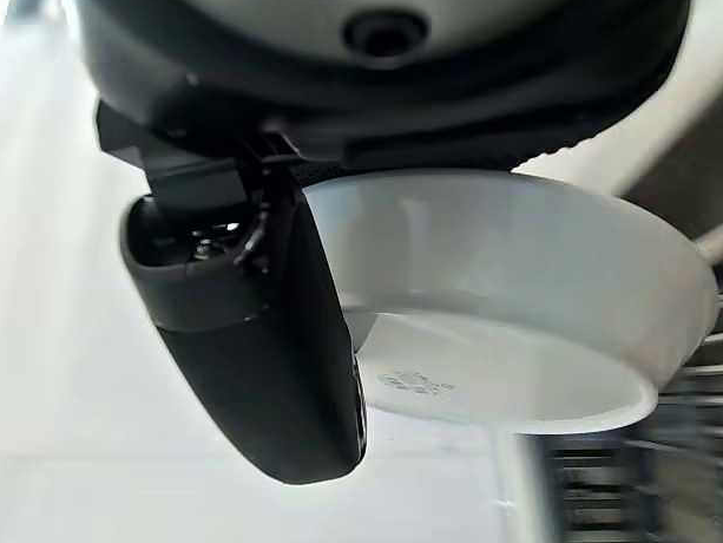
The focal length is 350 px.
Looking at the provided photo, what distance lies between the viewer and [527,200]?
0.265 feet

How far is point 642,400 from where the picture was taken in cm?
10.5

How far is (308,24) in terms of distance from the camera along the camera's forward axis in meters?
0.037

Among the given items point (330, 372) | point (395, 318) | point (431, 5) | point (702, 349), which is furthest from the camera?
point (702, 349)

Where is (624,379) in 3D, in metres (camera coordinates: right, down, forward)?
(0.071, 0.029, 0.097)

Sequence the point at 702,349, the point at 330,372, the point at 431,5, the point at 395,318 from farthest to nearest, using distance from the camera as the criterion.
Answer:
the point at 702,349, the point at 395,318, the point at 330,372, the point at 431,5

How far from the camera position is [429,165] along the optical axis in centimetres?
7.2

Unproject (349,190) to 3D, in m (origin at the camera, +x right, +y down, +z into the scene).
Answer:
(-0.003, -0.019, 0.085)

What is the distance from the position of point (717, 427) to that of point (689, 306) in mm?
140

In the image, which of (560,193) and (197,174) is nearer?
(197,174)

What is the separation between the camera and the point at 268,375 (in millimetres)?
60

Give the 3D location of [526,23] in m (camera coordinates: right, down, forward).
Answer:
(0.017, -0.025, 0.038)

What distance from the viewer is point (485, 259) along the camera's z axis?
0.081 m

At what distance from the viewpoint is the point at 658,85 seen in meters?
0.048

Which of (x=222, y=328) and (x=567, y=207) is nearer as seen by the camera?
(x=222, y=328)

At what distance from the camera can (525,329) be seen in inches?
3.15

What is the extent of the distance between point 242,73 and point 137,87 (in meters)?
0.015

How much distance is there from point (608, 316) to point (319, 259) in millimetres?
72

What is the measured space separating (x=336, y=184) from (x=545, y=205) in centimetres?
4.9

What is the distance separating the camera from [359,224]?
0.282 feet

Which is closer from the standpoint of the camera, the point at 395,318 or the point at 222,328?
the point at 222,328

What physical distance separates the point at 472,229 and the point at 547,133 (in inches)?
1.22
